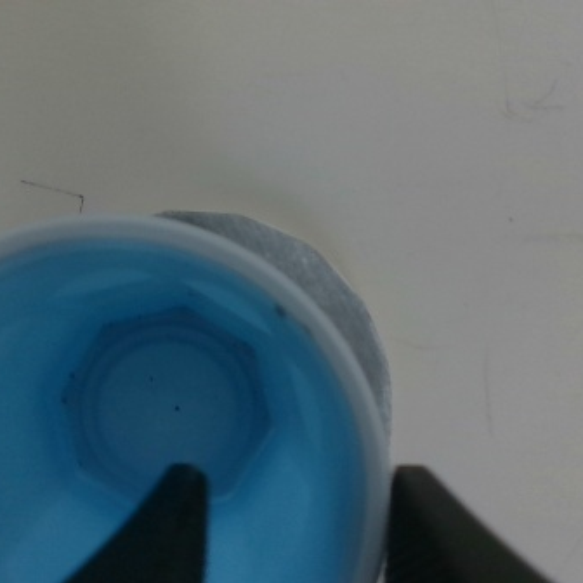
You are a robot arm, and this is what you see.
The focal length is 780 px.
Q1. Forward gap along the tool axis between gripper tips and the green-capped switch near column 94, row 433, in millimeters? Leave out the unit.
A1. green-capped switch not found

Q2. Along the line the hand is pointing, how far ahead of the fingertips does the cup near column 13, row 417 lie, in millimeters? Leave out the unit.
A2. 17

